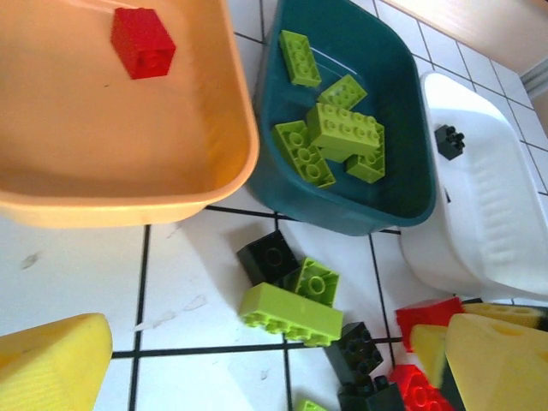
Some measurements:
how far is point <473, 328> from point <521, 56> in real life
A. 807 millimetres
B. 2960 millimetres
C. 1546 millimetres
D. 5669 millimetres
A
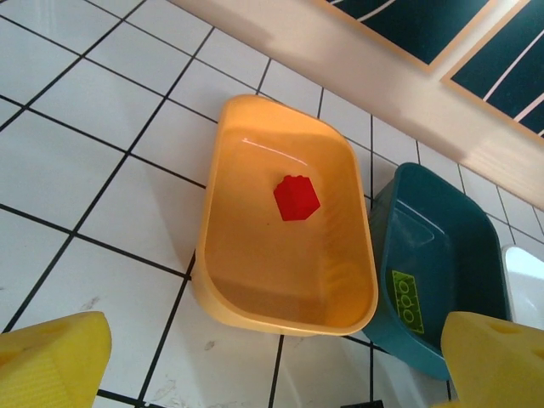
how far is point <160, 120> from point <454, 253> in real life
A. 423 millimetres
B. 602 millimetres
A
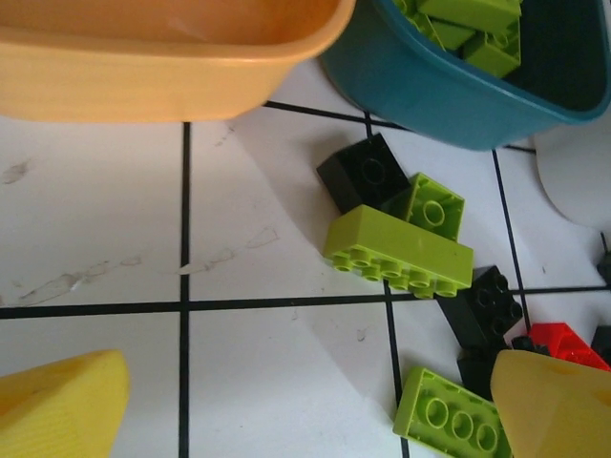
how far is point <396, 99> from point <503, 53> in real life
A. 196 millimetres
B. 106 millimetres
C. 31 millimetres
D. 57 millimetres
B
